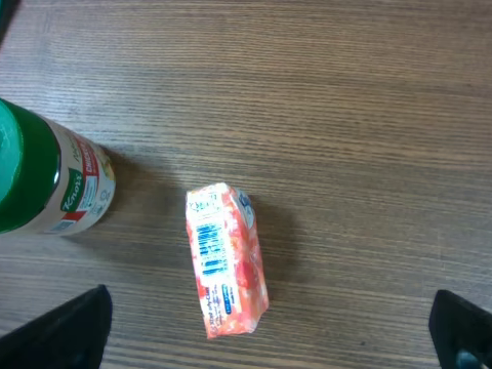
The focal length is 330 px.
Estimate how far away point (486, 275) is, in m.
0.205
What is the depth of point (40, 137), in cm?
15.5
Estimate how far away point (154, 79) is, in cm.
23.6
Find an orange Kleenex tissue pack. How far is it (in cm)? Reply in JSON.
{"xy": [222, 230], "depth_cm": 16.3}
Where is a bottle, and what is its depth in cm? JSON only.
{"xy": [31, 182], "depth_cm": 15.0}
